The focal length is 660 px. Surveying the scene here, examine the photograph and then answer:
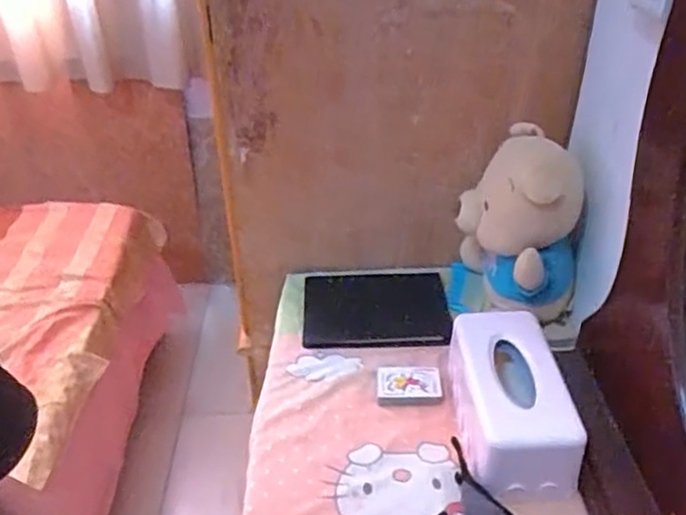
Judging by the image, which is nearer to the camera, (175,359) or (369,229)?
(369,229)

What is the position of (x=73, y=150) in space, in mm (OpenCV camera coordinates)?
(-787, -312, 1939)

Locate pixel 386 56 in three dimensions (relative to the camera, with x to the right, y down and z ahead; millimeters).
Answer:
(63, -292, 962)

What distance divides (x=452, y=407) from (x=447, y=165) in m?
0.375

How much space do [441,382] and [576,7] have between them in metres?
0.547

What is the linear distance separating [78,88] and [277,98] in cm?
106.4

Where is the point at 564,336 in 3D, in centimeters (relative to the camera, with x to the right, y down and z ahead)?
(35.4, 12.6, 105.5)

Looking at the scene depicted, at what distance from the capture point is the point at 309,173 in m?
1.107

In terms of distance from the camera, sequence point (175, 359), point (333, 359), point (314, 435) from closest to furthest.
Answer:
point (314, 435) < point (333, 359) < point (175, 359)

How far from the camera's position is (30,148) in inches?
75.42

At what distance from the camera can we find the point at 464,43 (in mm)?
942

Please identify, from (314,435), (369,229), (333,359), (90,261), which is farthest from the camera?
(90,261)

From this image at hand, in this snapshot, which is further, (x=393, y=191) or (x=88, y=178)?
(x=88, y=178)

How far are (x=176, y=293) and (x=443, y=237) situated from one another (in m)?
1.213

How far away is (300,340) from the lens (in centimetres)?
104.3

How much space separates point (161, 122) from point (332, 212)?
0.995 metres

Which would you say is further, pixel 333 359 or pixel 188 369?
pixel 188 369

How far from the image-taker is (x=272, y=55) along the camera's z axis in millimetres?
982

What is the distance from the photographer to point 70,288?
152.2cm

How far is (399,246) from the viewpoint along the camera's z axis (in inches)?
45.28

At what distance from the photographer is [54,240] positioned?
65.41 inches

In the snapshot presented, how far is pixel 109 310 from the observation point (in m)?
1.491

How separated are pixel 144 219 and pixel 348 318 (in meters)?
0.965
